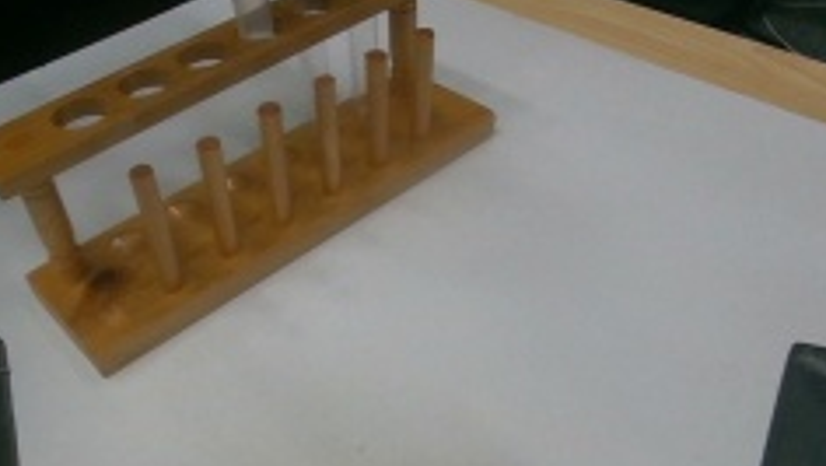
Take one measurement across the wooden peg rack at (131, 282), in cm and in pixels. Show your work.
True span ≈ 19.9 cm
Edge pixels: (50, 252), (432, 61)
Apparent span = √((432 − 50)² + (252 − 61)²) = 427 px
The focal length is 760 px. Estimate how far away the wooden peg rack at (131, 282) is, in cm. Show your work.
Distance = focal length × true span / apparent span = 760 × 19.9 / 427 = 35.4 cm
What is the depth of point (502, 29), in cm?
48.3
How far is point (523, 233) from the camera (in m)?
0.351
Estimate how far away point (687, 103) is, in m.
0.410
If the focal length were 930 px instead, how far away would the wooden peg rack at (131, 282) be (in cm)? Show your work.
Distance = focal length × true span / apparent span = 930 × 19.9 / 427 = 43.3 cm
